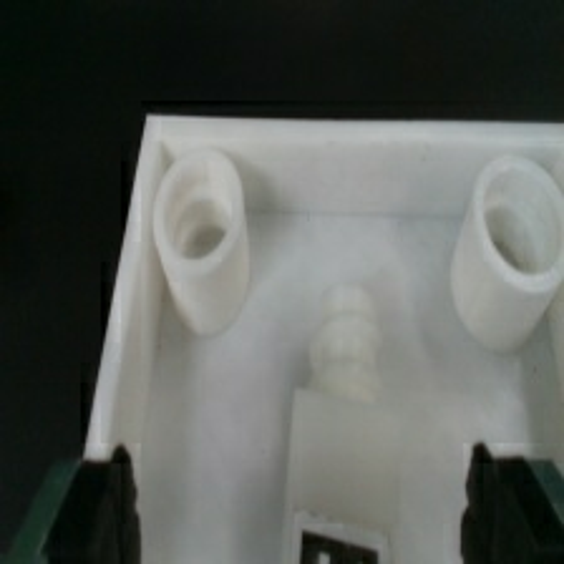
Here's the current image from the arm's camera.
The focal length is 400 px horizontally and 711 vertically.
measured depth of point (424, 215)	17 centimetres.
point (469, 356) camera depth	15 centimetres.
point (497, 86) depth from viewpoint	19 centimetres.
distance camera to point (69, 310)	17 centimetres.
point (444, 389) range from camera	15 centimetres.
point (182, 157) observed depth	15 centimetres.
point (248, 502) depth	14 centimetres.
